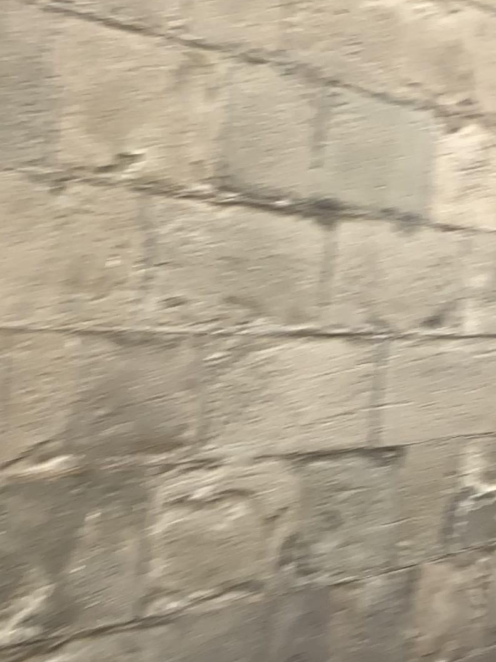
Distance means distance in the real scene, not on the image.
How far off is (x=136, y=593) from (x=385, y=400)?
849 millimetres

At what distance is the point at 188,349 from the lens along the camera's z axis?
219cm

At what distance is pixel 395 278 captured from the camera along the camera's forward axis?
8.53 ft

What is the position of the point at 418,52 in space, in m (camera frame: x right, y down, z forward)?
(0.43, -0.71, 2.56)

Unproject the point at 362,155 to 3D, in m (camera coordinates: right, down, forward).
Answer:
(0.28, -0.43, 2.46)

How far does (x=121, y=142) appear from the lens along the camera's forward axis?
6.64ft

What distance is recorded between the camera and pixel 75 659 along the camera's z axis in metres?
2.10

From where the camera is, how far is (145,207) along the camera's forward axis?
208cm

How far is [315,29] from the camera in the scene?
231 centimetres

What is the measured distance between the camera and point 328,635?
2592 millimetres

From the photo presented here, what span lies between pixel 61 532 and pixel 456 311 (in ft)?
4.31

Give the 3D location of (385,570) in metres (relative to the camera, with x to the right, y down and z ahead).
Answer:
(0.37, 0.65, 2.72)

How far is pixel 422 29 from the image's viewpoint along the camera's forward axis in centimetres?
257

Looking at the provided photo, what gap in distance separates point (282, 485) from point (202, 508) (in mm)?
239

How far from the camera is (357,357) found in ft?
8.32
